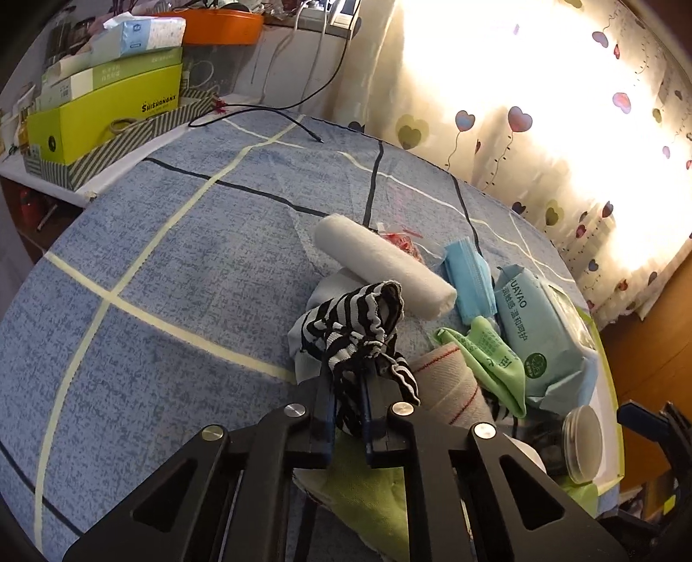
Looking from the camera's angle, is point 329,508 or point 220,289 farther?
point 220,289

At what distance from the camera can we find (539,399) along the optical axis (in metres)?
0.17

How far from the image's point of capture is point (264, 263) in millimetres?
192

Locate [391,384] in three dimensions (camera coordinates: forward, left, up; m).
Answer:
(0.094, -0.018, -0.035)

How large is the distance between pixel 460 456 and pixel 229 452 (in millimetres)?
67

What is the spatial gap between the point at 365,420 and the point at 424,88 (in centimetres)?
56.0

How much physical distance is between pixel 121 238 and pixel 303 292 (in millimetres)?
160

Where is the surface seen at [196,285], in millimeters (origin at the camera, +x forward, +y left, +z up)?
(161, 100, 3)

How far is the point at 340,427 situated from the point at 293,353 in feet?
0.20

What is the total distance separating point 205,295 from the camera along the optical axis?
0.16m

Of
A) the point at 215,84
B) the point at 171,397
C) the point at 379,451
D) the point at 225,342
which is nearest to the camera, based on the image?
the point at 379,451

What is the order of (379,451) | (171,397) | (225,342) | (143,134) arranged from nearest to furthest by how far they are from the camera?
(379,451), (171,397), (225,342), (143,134)

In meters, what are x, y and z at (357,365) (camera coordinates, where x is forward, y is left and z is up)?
(0.103, -0.005, -0.030)

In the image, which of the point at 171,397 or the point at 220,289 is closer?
the point at 171,397

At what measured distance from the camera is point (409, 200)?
0.34 metres

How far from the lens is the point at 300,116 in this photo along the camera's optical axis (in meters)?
0.42

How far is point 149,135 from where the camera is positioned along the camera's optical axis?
251 millimetres

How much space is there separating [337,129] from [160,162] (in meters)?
0.32

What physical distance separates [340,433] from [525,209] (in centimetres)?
71.9

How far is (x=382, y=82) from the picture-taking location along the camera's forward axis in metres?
0.40

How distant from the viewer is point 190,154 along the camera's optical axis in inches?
9.64

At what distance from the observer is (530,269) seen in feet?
1.18

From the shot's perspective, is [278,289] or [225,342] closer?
[225,342]
